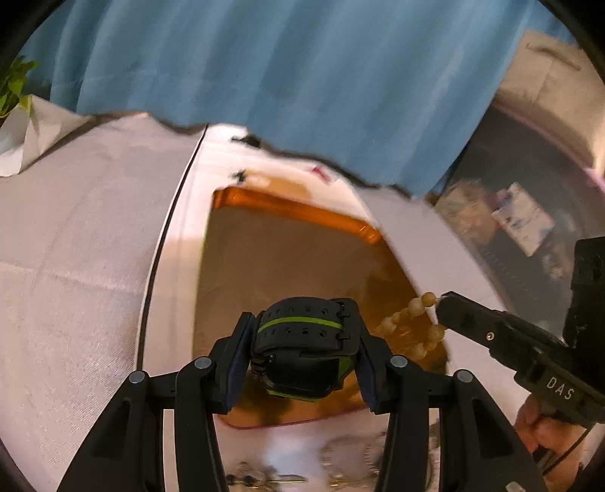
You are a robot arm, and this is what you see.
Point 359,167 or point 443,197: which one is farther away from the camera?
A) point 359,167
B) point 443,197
B
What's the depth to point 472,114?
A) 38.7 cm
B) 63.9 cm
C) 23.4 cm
A
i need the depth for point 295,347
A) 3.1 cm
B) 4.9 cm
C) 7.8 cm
C
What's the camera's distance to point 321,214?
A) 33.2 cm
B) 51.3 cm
A
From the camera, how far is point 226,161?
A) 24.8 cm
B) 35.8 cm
B
